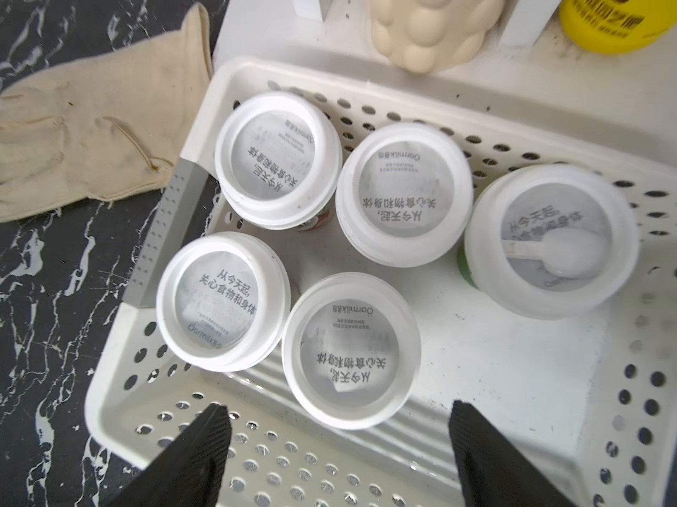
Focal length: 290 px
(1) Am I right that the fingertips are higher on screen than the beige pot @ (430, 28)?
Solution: No.
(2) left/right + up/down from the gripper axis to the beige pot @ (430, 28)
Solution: Right: 0.053 meters / up: 0.126 meters.
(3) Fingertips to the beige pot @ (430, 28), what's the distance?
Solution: 0.206 meters.
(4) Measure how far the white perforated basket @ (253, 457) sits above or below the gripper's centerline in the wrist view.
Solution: Down: 0.086 meters.
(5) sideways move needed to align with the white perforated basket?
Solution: Left: 0.052 meters.
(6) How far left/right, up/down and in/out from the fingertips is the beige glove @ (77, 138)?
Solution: Left: 0.242 meters / up: 0.061 meters / forward: 0.212 meters.
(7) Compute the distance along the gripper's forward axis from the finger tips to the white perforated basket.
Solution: 0.038 meters.
